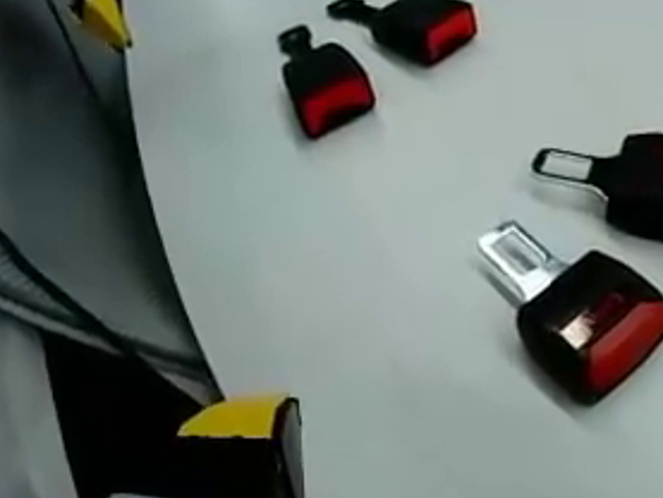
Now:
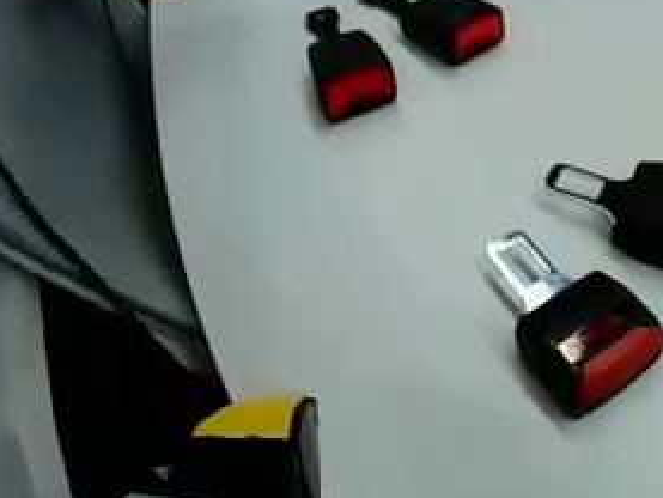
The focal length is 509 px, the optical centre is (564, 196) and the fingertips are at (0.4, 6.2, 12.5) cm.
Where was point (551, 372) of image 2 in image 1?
[557, 360]
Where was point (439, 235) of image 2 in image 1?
[429, 235]
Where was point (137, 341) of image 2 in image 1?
[146, 382]
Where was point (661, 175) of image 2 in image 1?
[650, 148]
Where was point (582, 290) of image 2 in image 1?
[581, 273]
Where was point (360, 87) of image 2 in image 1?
[337, 99]
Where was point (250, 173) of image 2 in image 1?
[235, 197]
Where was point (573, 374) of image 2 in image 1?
[580, 360]
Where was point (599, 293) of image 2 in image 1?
[598, 273]
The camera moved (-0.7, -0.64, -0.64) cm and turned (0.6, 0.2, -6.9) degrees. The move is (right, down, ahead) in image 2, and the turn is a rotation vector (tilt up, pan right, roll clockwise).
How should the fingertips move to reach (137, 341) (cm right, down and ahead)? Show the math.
Match in image 1: (146, 382)
Lens distortion: too large to triangulate
Depth by eye ≈ 17.7 cm
Right of the camera ≈ -21.1 cm
Down from the camera ≈ 7.2 cm
Offset = (right, down, depth) - fingertips = (-21.1, 7.2, 17.7) - (0.4, 6.2, 12.5) = (-21.5, 1.0, 5.2) cm
Would closing now pinch that exact spot? no
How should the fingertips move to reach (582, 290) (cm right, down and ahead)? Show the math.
Match in image 1: (581, 273)
Lens distortion: too large to triangulate
Depth by eye ≈ 21.7 cm
Right of the camera = (x - centre x) * depth / focal length = (582 - 564) * 21.7 / 509 = 0.8 cm
Down from the camera = (y - centre y) * depth / focal length = (290 - 196) * 21.7 / 509 = 4.0 cm
Offset = (right, down, depth) - fingertips = (0.8, 4.0, 21.7) - (0.4, 6.2, 12.5) = (0.4, -2.2, 9.2) cm
Would closing now pinch that exact spot? no
